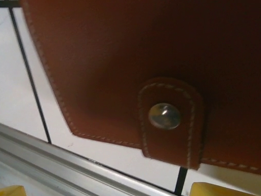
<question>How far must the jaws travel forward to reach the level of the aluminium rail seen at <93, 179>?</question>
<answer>about 5.1 cm</answer>
